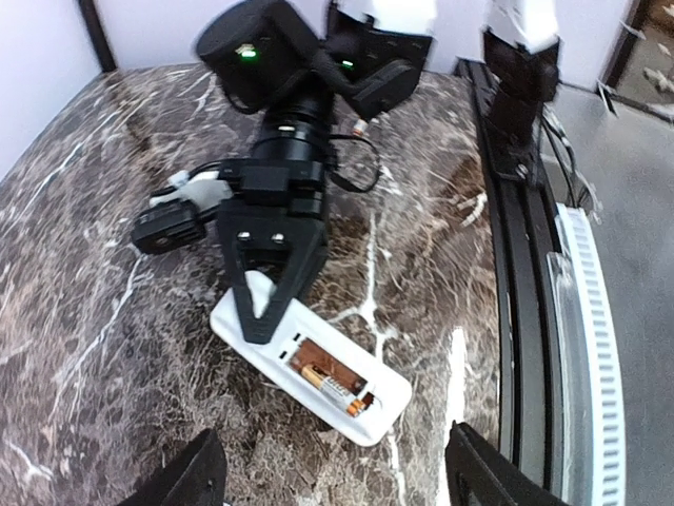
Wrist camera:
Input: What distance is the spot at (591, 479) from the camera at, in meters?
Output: approx. 0.192 m
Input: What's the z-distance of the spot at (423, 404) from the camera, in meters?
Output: approx. 0.243 m
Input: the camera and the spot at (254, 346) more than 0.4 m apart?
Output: no
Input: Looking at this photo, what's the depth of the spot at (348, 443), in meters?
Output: approx. 0.229 m
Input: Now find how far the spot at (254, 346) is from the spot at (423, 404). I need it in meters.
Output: approx. 0.131 m
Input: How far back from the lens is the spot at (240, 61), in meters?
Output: approx. 0.194 m
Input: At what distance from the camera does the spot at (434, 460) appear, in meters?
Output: approx. 0.219 m
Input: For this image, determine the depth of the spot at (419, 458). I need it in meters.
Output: approx. 0.221 m
